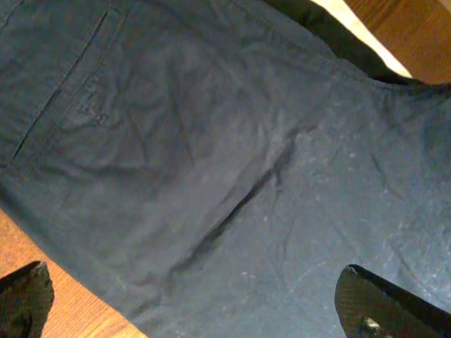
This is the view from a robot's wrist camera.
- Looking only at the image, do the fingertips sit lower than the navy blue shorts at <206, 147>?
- yes
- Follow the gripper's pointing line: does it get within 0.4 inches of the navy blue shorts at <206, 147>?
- no
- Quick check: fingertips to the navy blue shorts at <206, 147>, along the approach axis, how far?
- roughly 16.6 centimeters
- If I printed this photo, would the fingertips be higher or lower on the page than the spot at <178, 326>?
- higher
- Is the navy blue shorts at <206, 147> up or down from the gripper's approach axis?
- down
